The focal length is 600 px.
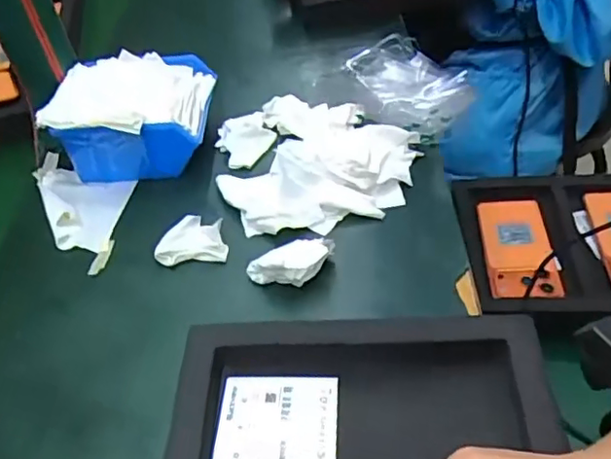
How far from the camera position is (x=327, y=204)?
0.498 metres

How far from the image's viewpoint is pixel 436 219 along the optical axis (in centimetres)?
51.4

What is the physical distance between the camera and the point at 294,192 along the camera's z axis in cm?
50.0

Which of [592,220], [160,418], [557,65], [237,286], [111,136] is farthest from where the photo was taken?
[557,65]

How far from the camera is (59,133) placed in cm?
52.4

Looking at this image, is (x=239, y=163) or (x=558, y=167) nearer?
(x=239, y=163)

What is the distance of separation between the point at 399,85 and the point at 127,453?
0.437 meters

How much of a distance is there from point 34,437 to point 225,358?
133 millimetres

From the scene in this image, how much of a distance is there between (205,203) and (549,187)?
0.468m

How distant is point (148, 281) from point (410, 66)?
0.359 m

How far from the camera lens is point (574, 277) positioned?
0.665 meters

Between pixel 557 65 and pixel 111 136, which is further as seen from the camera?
pixel 557 65

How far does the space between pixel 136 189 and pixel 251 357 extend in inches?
9.55

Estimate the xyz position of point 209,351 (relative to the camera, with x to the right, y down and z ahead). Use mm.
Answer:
(-61, 77, 383)

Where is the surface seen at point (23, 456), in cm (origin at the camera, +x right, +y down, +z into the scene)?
(-17.8, 14.3, 38.1)

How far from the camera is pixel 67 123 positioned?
519mm

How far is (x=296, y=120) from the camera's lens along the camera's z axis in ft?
1.956

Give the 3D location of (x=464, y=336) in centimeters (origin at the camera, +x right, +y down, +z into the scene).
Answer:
(9.8, 6.6, 37.2)

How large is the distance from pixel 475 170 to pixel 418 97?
38.0cm

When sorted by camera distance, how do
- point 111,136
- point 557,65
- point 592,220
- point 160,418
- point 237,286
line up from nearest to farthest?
point 160,418
point 237,286
point 111,136
point 592,220
point 557,65

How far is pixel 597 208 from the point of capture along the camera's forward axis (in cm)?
74.6

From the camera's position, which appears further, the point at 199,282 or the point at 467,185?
the point at 467,185

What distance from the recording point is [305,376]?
386 millimetres
